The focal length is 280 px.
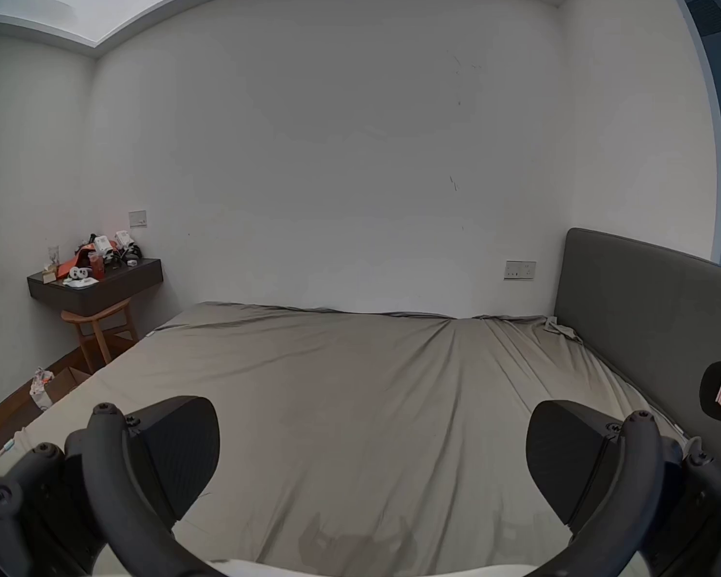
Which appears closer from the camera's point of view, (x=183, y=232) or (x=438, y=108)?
(x=438, y=108)

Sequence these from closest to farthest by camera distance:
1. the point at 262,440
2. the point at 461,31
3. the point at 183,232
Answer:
1. the point at 262,440
2. the point at 461,31
3. the point at 183,232

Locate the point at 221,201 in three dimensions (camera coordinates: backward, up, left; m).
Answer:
(-1.256, 0.432, 0.718)

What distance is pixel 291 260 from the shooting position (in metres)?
1.327

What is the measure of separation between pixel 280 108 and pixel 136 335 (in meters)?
1.534

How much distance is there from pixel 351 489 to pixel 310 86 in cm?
149.4

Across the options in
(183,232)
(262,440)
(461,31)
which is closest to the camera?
(262,440)

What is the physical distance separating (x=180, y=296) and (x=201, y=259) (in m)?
0.307

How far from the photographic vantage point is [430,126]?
1.080m

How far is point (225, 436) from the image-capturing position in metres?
0.591

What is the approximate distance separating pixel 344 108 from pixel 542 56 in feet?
3.679

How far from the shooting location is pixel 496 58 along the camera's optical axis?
923 millimetres

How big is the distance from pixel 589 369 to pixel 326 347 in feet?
3.436

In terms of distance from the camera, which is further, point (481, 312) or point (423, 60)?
point (481, 312)

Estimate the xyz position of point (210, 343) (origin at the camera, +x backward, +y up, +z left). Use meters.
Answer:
(-1.016, -0.231, 0.611)

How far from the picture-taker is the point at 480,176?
1132 millimetres

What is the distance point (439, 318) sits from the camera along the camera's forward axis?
1.342m

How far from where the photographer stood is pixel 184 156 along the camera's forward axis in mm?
1189

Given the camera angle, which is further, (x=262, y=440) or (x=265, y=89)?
(x=265, y=89)

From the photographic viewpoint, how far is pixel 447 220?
47.71 inches

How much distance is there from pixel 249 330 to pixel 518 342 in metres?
1.176

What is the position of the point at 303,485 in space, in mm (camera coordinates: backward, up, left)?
(-489, -420, 125)

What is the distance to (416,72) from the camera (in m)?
0.998
